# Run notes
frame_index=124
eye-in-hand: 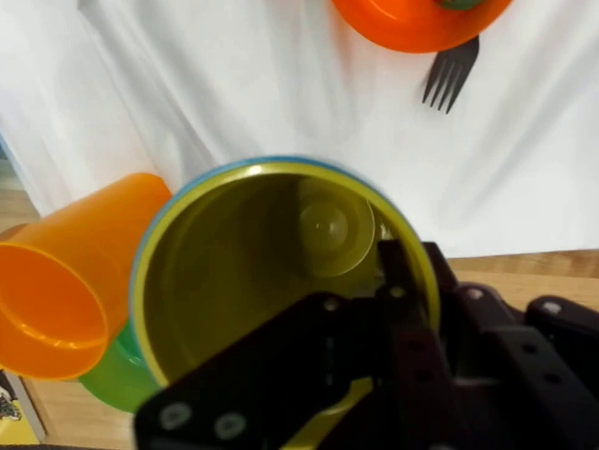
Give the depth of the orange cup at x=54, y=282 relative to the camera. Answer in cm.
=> 29.8 centimeters
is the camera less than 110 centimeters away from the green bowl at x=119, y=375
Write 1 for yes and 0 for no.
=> 1
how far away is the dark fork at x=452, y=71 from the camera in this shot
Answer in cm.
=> 30.9 centimeters
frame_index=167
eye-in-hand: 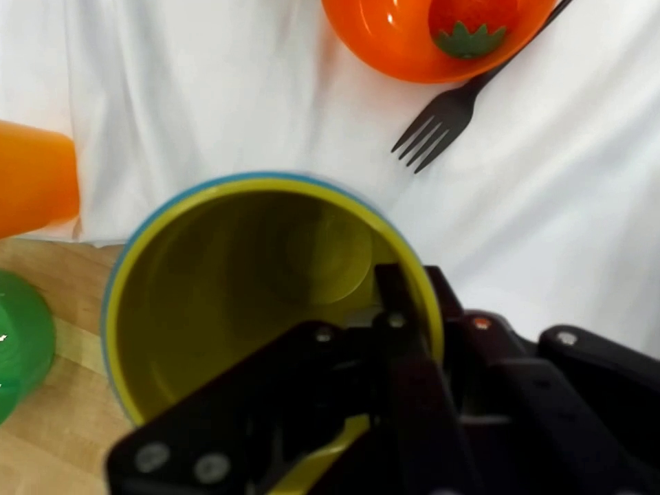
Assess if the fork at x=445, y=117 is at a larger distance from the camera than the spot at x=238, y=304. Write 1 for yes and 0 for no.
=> 1
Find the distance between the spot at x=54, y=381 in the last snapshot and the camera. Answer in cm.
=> 36.7 centimeters
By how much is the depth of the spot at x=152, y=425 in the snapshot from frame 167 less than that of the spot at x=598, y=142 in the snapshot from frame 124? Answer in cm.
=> 22.6 centimeters
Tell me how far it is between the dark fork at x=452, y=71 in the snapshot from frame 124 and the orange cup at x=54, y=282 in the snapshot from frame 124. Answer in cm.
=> 29.5 centimeters
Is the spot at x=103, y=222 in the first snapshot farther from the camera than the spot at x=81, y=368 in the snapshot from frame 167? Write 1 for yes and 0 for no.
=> 0
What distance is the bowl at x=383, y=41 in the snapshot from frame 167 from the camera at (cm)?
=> 28.8 centimeters
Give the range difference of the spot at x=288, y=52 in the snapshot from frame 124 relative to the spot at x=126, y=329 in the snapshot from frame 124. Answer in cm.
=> -11.7 centimeters
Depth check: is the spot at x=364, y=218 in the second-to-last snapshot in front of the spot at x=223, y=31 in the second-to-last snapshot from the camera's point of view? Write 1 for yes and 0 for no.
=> 1
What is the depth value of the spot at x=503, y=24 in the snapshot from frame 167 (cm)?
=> 25.2 centimeters
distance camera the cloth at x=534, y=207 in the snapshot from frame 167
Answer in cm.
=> 29.6 centimeters
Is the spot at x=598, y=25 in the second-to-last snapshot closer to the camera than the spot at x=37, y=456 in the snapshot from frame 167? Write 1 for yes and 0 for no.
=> 1
